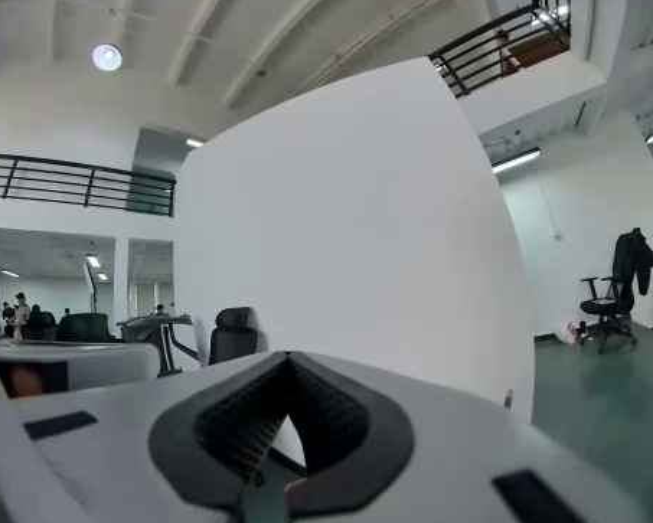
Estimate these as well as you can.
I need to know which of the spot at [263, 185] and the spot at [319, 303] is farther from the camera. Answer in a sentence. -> The spot at [263, 185], it's more distant.
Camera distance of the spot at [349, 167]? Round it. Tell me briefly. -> 0.9 metres or so.
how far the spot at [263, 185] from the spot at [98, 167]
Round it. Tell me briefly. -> roughly 3.7 metres
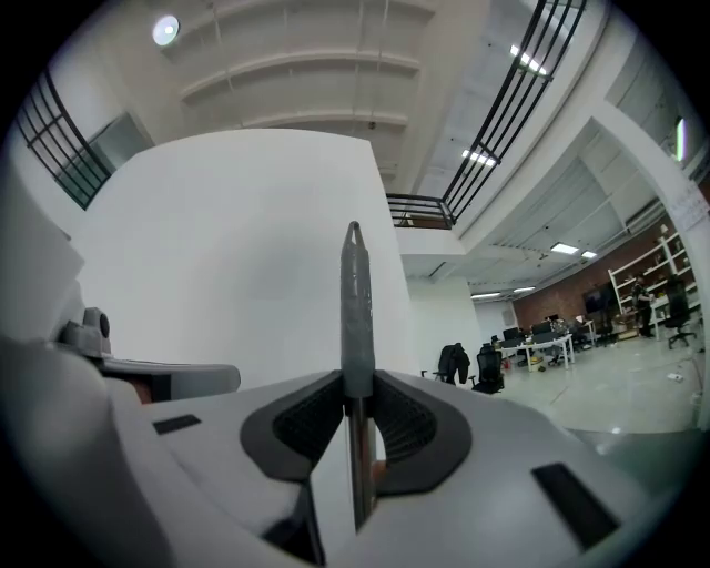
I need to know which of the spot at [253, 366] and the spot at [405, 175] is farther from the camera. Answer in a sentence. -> The spot at [405, 175], it's more distant.
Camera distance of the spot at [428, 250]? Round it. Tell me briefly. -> 2.2 metres or so.
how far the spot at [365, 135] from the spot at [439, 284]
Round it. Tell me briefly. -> roughly 4.3 metres
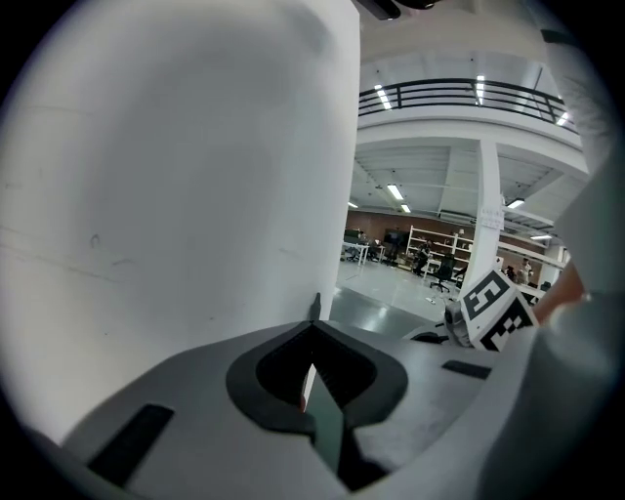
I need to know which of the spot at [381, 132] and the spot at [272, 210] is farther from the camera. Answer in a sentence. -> The spot at [381, 132], it's more distant.
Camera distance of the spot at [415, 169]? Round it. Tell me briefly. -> 2.7 metres or so.
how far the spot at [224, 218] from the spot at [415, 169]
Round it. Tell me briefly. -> roughly 3.9 metres
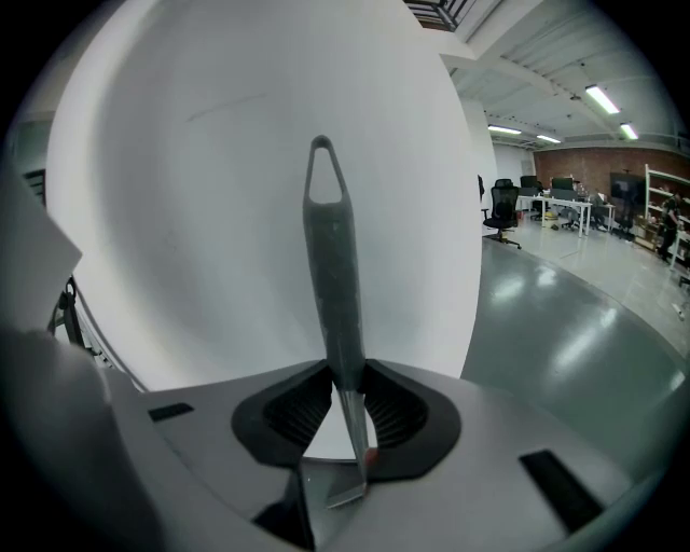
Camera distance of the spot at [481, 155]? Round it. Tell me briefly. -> 2.1 metres or so.
